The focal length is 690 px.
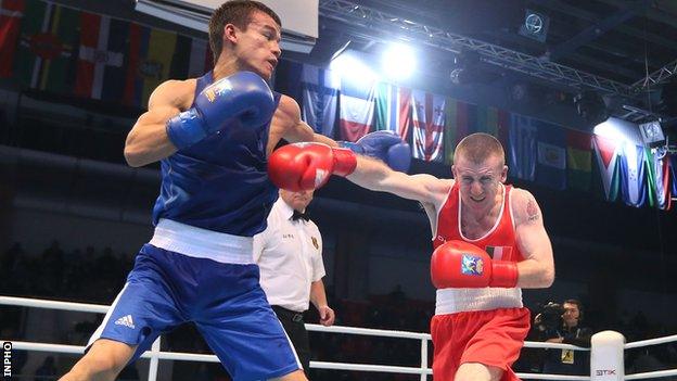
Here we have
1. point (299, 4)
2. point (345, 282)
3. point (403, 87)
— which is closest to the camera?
point (299, 4)

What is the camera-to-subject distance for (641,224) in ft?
40.0

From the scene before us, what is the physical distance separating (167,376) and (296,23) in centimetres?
493

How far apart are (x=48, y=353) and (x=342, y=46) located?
4.77 m

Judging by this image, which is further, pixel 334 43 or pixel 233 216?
pixel 334 43

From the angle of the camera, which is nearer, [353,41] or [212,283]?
[212,283]

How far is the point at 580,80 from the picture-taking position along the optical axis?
28.5ft

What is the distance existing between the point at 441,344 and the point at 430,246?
9.56 meters

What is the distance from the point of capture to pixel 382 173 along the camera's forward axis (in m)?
2.38

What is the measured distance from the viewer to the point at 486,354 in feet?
7.34

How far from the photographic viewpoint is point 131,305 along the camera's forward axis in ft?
5.69

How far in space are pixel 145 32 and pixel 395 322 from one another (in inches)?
203

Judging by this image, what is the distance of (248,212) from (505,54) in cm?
694

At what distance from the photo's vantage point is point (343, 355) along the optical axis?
8.98m

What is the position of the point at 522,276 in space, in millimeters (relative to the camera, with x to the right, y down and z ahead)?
(616, 287, 2299)

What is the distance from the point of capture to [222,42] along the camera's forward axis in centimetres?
211

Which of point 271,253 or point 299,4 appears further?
point 299,4

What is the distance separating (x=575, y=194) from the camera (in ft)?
37.1

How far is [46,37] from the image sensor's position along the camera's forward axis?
722 cm

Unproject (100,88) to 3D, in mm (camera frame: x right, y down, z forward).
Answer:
(-2606, -1116, 7512)

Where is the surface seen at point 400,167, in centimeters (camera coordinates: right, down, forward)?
(22, -8, 244)

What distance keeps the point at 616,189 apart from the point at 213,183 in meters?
9.20

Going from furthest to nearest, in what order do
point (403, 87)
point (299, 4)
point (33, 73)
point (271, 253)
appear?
point (403, 87) → point (33, 73) → point (299, 4) → point (271, 253)
